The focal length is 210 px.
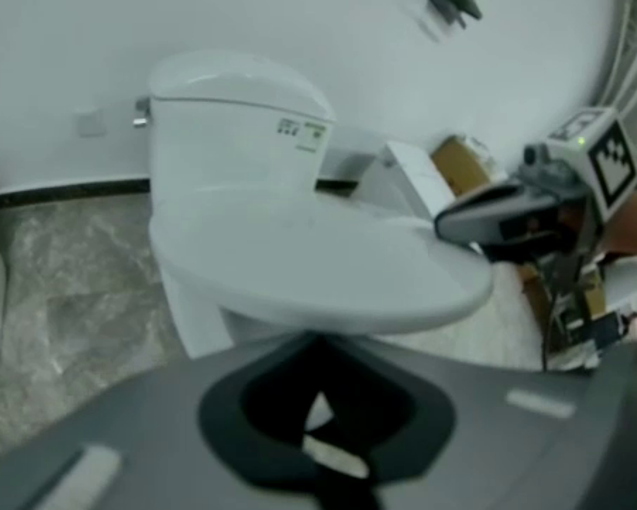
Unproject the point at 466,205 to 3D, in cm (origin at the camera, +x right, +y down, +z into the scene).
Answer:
(14.0, -4.3, 17.3)

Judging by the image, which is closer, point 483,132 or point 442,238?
point 442,238

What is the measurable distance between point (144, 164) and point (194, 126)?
1.730 feet

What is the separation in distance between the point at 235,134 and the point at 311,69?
0.423 m

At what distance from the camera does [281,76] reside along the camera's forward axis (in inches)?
11.85

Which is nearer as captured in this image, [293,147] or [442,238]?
[442,238]

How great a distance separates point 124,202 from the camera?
651 mm

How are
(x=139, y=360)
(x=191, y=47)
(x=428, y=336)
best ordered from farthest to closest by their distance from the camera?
1. (x=428, y=336)
2. (x=139, y=360)
3. (x=191, y=47)

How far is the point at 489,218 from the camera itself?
144 mm

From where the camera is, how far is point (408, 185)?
0.761 meters

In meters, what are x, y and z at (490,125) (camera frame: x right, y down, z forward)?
(1.278, -0.915, 1.132)

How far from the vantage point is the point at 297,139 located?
418mm

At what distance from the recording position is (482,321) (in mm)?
1555

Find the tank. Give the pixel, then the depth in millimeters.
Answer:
(237, 126), 333 millimeters

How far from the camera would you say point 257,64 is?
288mm

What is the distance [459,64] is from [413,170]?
555 millimetres

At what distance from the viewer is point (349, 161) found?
3.495ft

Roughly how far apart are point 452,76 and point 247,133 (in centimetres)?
99.6

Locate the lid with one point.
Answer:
(329, 267)
